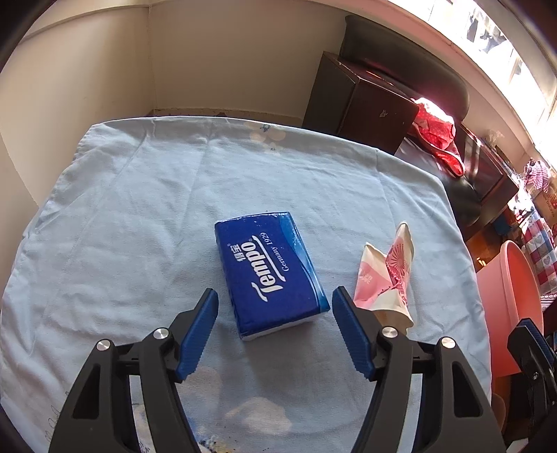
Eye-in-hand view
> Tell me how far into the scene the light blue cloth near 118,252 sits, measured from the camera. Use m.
0.132 m
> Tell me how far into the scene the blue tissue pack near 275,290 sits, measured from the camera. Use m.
0.113 m
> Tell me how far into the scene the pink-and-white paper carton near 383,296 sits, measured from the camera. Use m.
0.111 m
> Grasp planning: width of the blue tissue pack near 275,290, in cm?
5.1 cm
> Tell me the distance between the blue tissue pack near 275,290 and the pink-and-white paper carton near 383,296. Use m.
0.063 m
